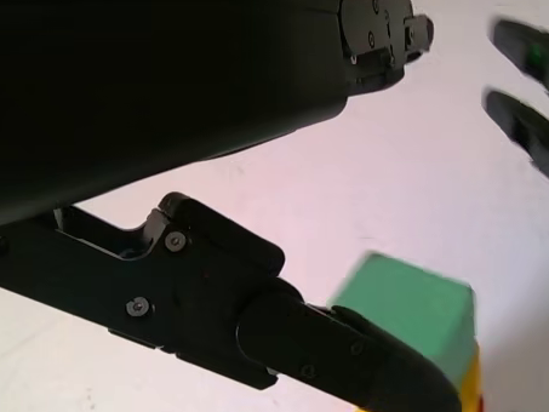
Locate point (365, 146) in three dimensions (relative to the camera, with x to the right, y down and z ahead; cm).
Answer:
(8.5, -5.6, 44.2)

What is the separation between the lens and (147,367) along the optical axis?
0.35 m

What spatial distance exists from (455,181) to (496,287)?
105mm

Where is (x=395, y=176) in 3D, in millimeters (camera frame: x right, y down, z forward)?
(106, -26, 408)

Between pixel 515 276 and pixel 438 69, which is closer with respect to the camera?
pixel 515 276

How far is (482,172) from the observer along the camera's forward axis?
0.40 metres

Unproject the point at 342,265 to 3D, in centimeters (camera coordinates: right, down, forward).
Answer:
(5.1, 4.5, 35.3)

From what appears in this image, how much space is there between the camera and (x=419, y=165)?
0.41 meters

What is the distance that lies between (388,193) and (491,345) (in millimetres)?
147

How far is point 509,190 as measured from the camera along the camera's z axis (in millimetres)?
377

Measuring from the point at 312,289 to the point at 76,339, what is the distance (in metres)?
0.19

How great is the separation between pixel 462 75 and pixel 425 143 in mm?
111

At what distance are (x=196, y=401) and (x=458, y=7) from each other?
1.740ft

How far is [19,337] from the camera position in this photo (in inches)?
15.70

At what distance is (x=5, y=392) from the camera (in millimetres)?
366

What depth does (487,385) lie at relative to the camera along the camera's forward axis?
0.944 feet

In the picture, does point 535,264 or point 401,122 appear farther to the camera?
point 401,122

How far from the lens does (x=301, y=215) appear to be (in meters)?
0.40

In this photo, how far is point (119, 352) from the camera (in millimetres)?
362

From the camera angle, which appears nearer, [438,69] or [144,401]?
[144,401]
